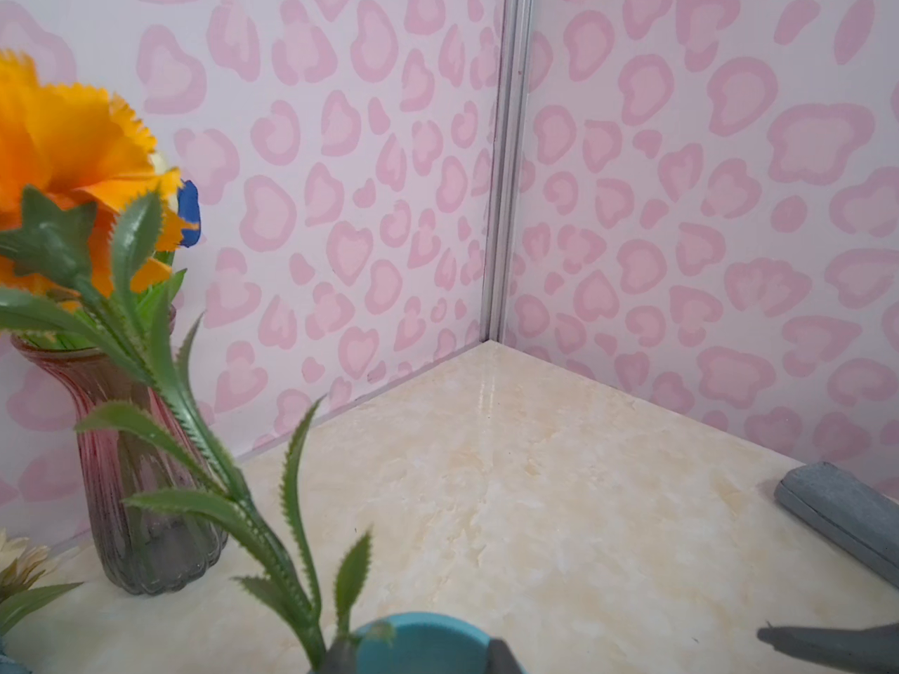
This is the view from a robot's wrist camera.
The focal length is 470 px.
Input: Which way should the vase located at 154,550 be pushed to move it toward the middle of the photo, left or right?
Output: right
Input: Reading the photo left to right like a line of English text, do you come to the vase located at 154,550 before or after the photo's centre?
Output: before
